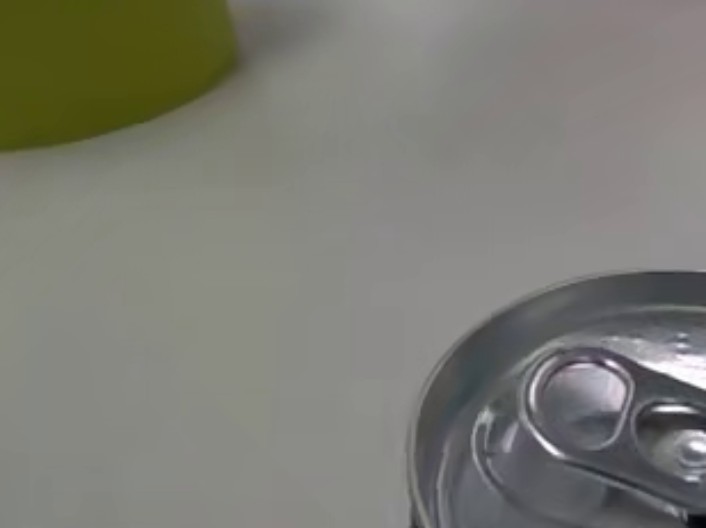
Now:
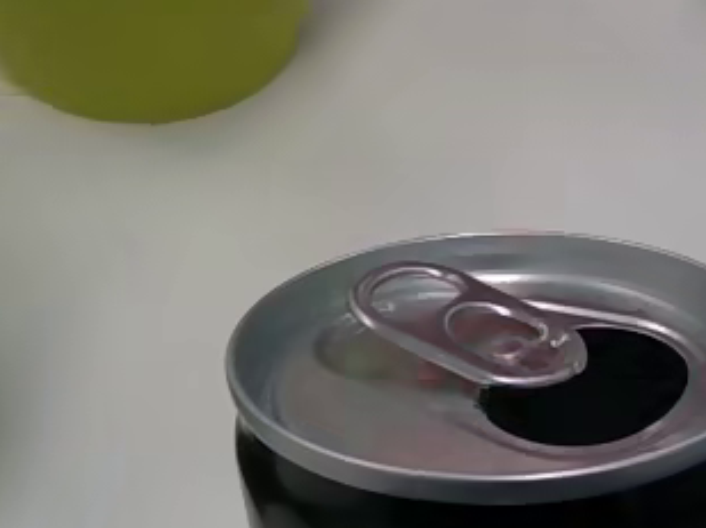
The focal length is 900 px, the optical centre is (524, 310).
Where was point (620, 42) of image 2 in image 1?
[592, 14]
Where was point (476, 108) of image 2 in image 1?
[434, 78]
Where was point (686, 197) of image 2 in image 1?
[700, 99]
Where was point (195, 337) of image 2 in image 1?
[77, 297]
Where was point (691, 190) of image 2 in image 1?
[704, 94]
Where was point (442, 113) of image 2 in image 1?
[394, 86]
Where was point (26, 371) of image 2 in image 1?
out of view
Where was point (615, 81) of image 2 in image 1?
[593, 37]
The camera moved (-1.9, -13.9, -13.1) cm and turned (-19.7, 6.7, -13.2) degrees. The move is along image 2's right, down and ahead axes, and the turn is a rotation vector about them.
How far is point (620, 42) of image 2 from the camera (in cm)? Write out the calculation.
Same point in image 1: (592, 14)
Lens distortion: small
Corrected for the turn = (592, 14) rotated by (19.7, -6.7, 13.2) degrees = (608, -366)
Disparity in y = -366 − 42 = -408 px
Pixels from centre = -366 − 310 = -676 px
Depth = (focal length × move down − pixels from centre × move ahead) ÷ disparity = (900 × (-13.9) − (-676) × (-13.1)) ÷ (-408) = (-12510 − 8855.6) ÷ (-408) = -21365.6 ÷ (-408) = 52.4 cm
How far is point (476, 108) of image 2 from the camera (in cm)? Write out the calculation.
Same point in image 1: (434, 78)
Lens distortion: small
Corrected for the turn = (434, 78) rotated by (19.7, -6.7, 13.2) degrees = (407, -338)
Disparity in y = -338 − 108 = -446 px
Pixels from centre = -338 − 310 = -648 px
Depth = (focal length × move down − pixels from centre × move ahead) ÷ disparity = (900 × (-13.9) − (-648) × (-13.1)) ÷ (-446) = (-12510 − 8488.8) ÷ (-446) = -20998.8 ÷ (-446) = 47.1 cm
